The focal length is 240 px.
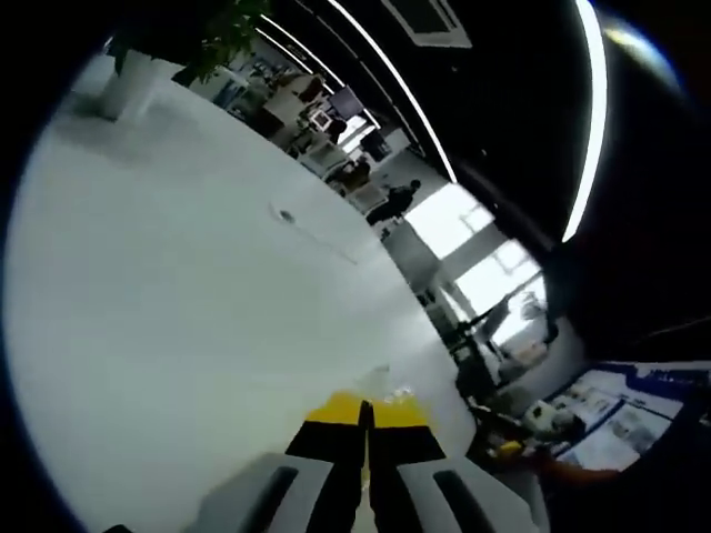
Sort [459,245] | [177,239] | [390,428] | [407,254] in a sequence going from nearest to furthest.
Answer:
[390,428] < [177,239] < [407,254] < [459,245]

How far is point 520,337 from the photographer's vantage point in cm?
362.4

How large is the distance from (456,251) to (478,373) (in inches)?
176.20

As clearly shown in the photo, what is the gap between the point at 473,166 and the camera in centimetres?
394.6

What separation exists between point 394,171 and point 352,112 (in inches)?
136.80

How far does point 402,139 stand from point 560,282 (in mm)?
6144

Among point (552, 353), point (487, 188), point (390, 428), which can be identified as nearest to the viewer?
point (390, 428)

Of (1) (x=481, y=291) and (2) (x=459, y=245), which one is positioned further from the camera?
(2) (x=459, y=245)

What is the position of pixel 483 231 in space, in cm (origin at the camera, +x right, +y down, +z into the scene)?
(258.0, -128.5, 466.5)

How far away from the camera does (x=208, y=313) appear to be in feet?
0.605

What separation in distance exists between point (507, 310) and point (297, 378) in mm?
1097

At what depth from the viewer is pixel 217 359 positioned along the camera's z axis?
0.167 meters

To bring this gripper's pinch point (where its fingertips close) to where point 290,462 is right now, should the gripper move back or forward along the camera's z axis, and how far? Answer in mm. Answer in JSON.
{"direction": "back", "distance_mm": 70}

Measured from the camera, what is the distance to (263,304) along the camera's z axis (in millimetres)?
259

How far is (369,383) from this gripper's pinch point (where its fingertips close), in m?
0.221

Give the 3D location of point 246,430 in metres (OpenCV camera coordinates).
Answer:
(-0.097, 0.113, 0.145)

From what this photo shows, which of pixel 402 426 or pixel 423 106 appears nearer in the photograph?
pixel 402 426

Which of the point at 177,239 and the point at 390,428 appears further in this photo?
the point at 177,239

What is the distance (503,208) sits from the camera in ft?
13.167

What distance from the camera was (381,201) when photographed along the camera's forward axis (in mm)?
2923

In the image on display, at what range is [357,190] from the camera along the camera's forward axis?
2787 mm

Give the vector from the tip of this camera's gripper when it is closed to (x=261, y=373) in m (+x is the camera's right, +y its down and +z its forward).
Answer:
(-0.098, 0.029, 0.073)

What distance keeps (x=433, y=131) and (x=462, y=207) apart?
1.966 metres

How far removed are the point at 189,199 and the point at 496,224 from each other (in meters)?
5.480

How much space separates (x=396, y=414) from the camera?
8.8cm

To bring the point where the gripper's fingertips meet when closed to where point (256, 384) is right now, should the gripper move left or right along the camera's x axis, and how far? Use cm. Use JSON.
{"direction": "left", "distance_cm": 9.9}

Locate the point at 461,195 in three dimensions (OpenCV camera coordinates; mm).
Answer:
(2275, -2260, 5056)
